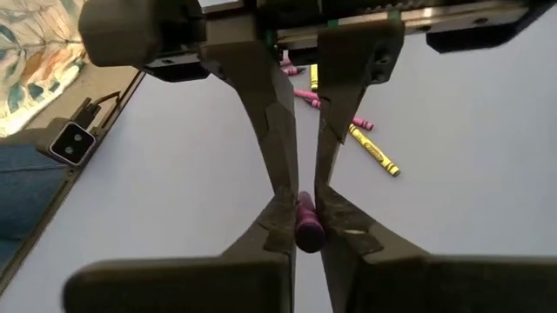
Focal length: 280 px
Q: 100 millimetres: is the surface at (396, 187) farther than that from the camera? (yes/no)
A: yes
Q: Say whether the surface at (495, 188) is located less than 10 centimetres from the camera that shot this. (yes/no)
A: no
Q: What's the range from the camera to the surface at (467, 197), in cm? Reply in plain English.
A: The surface at (467, 197) appears at a camera distance of 28.3 centimetres.
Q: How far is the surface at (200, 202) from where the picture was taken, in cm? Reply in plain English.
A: Along the camera's viewing axis, the surface at (200, 202) is 31.9 centimetres out.
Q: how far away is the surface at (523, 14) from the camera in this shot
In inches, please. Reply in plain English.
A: From where the picture was taken, the surface at (523, 14) is about 4.4 inches away.
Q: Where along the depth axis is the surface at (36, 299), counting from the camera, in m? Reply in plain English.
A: The surface at (36, 299) lies at roughly 0.291 metres from the camera.
